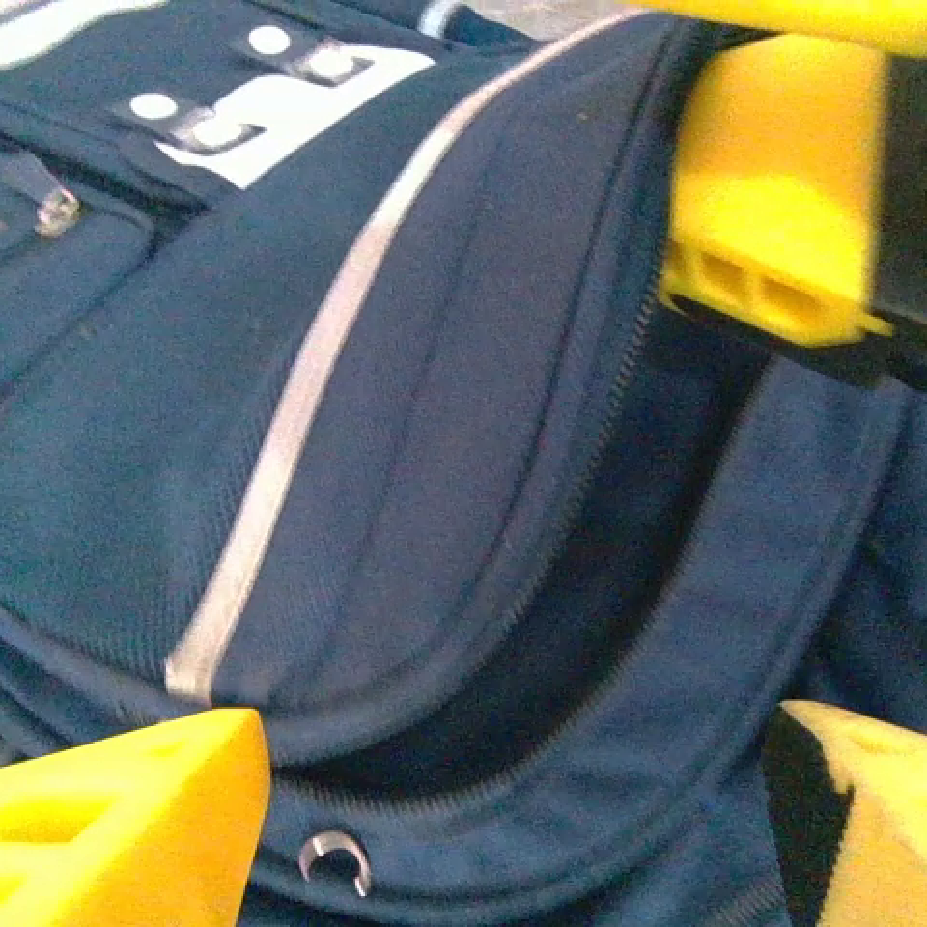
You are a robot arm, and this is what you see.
**Question:** Say the move that gets the fingers lined up with the metal zipper slider near (28, 174). A rough figure will do. Tell me briefly.
**Answer:** Jog 16 centimetres to the left and 5 centimetres up.

**Question:** The bag near (636, 497) is on the left or the right of the end effector? Tell me briefly.
**Answer:** Right, I think.

**Question:** Robot self-check: advance 5 centimetres in gripper direction; still short of the bag near (636, 497)? (Y/N)
**Answer:** Y

**Question:** Approach-axis distance from fingertips to the metal zipper slider near (28, 174), please. A rough figure will do. Tell me briefly.
**Answer:** The metal zipper slider near (28, 174) is 19 centimetres ahead.

